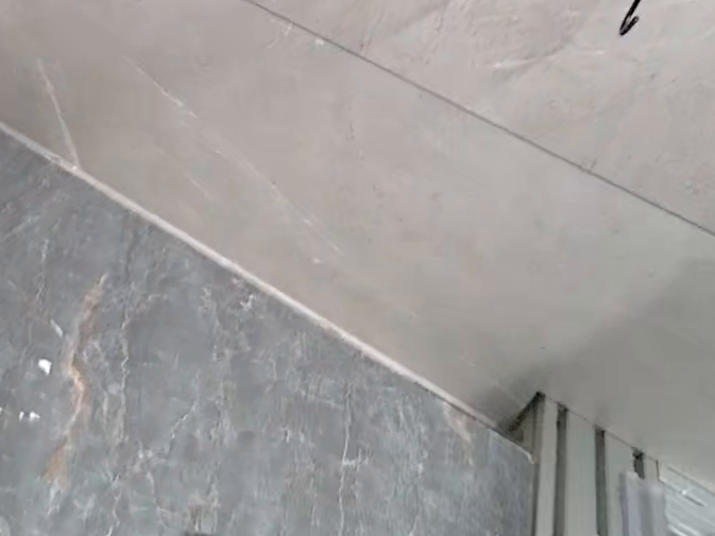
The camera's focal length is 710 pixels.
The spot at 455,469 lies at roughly 55.1 centimetres from the camera.
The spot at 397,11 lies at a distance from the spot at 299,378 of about 26.2 centimetres.
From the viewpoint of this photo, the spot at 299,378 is 54.2 centimetres away.
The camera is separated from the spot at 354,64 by 56.3 centimetres.
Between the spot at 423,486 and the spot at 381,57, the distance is 28.8 centimetres.
